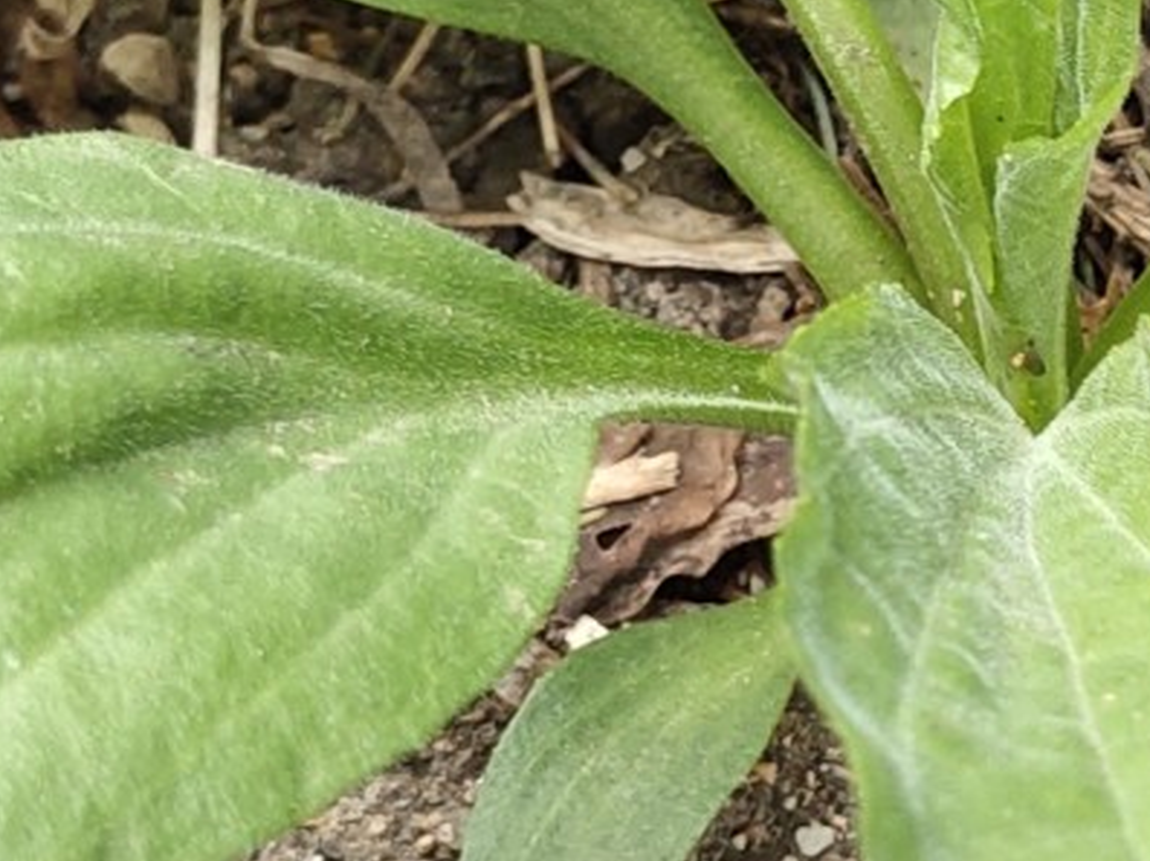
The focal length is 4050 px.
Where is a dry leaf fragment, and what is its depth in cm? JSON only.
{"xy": [647, 230], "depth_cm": 32.3}
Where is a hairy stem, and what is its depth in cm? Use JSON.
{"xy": [818, 10], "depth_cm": 29.9}
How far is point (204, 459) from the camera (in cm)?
25.8
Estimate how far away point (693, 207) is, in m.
0.33
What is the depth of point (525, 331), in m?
0.28
